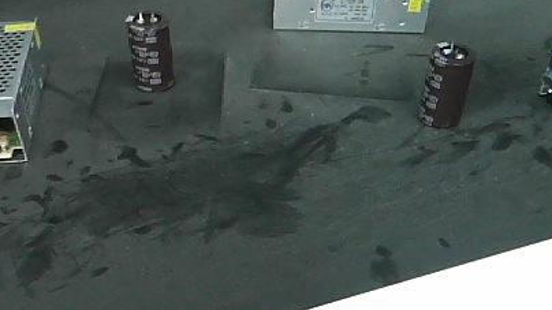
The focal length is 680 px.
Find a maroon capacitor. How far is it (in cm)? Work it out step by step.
Location: (452, 60)
Edges: (436, 126), (456, 43)
Apparent size = √((456 - 436)² + (126 - 43)²) = 85 px
Actual size ≈ 5.6 cm
Depth = focal length × actual size / apparent size = 680 × 5.6 / 85 = 44.8 cm
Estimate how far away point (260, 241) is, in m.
0.396
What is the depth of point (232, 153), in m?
0.459
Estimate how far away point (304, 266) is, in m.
0.382
